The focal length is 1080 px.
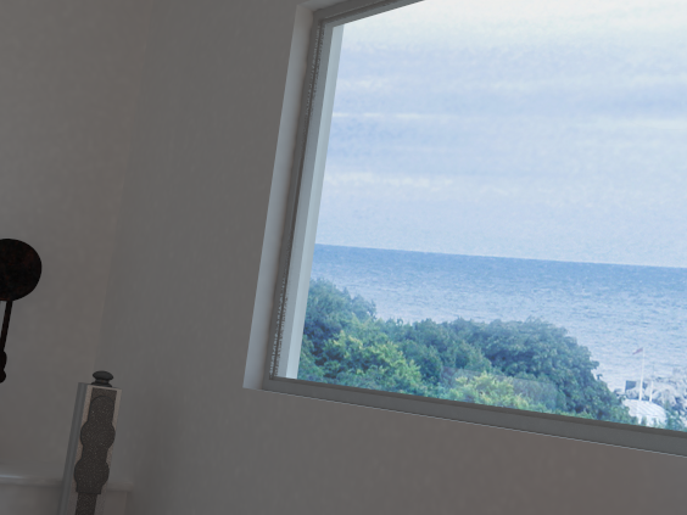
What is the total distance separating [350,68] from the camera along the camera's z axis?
15.9 ft

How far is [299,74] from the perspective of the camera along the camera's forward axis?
199 inches

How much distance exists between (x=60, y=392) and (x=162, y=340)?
2.69 feet

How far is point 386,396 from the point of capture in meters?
4.26

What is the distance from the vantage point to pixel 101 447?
4.98 meters

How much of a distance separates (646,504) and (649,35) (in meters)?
1.51

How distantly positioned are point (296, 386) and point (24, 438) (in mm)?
1877

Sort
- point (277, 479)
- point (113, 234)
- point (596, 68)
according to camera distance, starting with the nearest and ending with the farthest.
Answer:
point (596, 68), point (277, 479), point (113, 234)

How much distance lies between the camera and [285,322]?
4.89 metres

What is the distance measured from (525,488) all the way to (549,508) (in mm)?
113

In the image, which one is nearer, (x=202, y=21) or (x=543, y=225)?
(x=543, y=225)

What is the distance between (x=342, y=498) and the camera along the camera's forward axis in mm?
4181

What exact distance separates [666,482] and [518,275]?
0.97m

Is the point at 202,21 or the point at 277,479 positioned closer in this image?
the point at 277,479

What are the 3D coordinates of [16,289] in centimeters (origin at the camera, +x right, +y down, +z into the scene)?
(-167, 16, 545)

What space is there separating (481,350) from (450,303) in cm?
25

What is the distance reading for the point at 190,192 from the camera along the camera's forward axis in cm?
550

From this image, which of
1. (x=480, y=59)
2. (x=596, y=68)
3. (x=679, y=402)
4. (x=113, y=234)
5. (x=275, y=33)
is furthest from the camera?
(x=113, y=234)

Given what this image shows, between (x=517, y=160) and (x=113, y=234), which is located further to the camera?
(x=113, y=234)

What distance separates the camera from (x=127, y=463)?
551cm

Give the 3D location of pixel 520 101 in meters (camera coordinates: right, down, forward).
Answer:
(0.65, -0.57, 4.00)

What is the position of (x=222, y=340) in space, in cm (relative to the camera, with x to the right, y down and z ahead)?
(-57, 39, 503)

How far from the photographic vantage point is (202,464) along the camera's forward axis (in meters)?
4.97
